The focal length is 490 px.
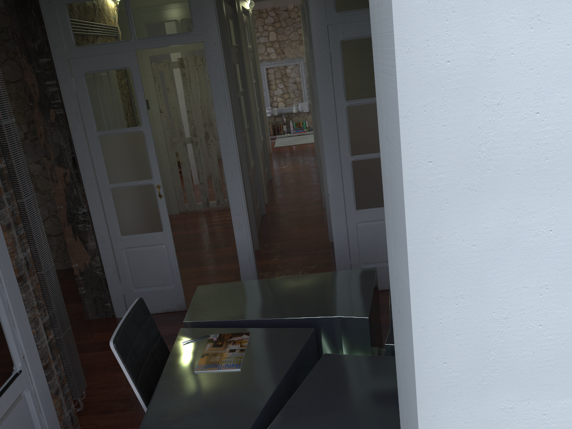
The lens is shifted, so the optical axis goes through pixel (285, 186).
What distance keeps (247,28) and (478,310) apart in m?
7.07

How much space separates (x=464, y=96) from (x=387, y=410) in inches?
57.4

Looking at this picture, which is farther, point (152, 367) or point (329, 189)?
point (329, 189)

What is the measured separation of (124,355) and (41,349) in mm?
654

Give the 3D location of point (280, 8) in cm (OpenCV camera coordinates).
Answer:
(-12, -416, 1152)

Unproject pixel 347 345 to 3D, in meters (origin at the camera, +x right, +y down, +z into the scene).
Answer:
(0.33, 0.86, 2.67)

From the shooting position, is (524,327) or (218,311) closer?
(524,327)

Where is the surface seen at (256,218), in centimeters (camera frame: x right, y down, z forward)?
(-35, 36, 574)

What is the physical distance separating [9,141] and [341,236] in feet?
8.22

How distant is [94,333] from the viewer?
408 cm

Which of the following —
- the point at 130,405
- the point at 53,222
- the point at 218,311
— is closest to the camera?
the point at 218,311

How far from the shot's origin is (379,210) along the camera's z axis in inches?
157

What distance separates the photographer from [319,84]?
373 centimetres

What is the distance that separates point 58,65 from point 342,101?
2.15 metres

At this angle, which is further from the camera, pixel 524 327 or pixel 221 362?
pixel 221 362

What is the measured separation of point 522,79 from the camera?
89 centimetres

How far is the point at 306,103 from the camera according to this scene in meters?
11.7

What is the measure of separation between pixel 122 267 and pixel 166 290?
16.3 inches

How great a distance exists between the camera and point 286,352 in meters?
2.38

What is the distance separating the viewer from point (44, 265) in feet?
8.60

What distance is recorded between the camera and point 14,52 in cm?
492

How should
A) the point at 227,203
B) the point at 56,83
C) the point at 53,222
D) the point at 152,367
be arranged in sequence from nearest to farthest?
the point at 152,367, the point at 56,83, the point at 53,222, the point at 227,203

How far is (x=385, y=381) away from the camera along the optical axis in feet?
6.85
